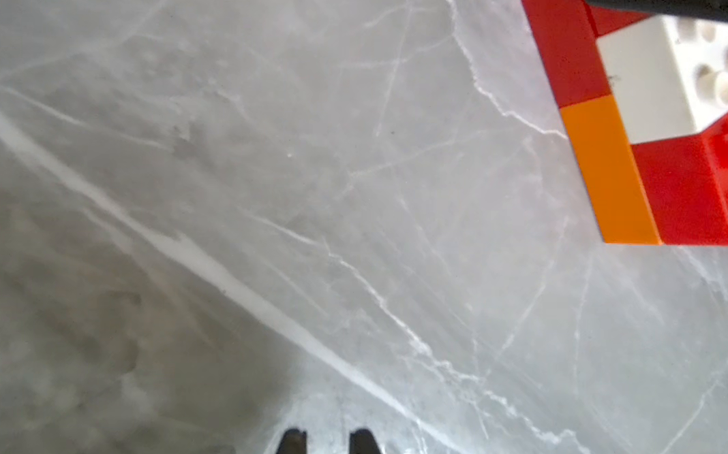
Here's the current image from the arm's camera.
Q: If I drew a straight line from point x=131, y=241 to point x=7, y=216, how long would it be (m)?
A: 0.024m
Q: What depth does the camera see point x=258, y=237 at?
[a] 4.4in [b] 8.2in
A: [a]
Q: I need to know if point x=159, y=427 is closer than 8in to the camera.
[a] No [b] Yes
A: [b]
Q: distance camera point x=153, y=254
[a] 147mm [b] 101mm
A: [b]
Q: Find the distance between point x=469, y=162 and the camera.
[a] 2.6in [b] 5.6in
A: [b]
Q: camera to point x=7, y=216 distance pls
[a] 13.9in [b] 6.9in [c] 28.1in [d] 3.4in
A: [d]
